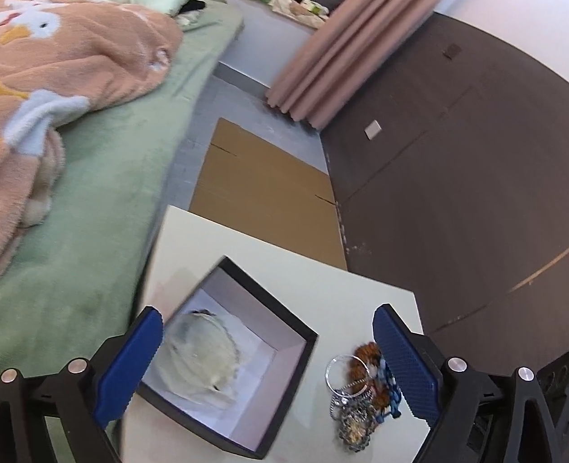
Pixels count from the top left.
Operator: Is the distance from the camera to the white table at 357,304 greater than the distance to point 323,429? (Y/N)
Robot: Y.
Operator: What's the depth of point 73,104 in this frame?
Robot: About 19.8 cm.
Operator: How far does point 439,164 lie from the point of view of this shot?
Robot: About 93.2 cm.
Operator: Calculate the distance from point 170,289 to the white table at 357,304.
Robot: About 25.5 cm.
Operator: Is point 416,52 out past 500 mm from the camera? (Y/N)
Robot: Y.
